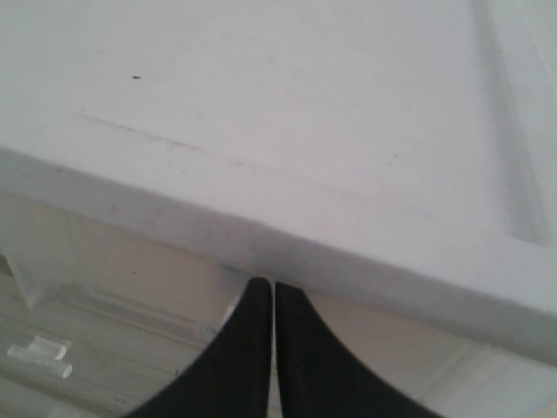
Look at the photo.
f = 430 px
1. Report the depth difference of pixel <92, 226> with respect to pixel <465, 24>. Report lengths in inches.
-3.2
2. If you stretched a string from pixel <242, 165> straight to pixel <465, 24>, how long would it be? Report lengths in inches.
6.5
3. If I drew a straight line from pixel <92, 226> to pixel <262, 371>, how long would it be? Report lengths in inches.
3.3
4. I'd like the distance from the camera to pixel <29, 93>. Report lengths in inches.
5.1
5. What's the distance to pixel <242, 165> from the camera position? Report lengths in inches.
4.4
